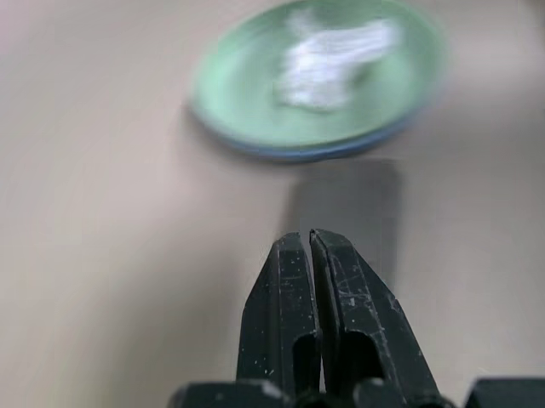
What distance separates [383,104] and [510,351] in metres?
0.163

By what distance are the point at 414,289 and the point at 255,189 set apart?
0.113 m

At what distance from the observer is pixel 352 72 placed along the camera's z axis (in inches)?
10.00

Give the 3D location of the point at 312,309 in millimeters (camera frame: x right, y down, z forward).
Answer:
(8, 20, 66)

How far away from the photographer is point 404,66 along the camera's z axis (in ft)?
0.798

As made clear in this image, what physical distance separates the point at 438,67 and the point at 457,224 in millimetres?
118

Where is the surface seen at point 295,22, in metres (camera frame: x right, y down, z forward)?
(0.020, -0.162, 0.293)

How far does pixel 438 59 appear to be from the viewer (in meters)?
0.237

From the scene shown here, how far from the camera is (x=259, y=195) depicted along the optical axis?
0.729 ft

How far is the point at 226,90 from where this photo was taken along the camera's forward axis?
0.903 ft

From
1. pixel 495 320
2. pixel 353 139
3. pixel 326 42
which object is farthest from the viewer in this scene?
pixel 326 42

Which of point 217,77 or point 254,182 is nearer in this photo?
point 254,182

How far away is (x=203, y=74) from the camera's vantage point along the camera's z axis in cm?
28.5

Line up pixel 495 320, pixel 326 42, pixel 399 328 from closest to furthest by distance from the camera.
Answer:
pixel 399 328, pixel 495 320, pixel 326 42

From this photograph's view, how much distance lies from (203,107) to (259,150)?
6.6cm

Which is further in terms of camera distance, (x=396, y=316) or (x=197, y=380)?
(x=197, y=380)

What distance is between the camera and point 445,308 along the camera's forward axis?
0.168m

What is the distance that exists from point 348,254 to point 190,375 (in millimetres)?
138

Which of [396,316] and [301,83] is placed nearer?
[396,316]

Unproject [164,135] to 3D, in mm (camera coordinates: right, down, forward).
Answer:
(-87, -57, 272)

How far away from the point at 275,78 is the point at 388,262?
0.174 m

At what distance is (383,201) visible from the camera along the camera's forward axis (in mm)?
200

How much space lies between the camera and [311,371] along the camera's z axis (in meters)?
0.064
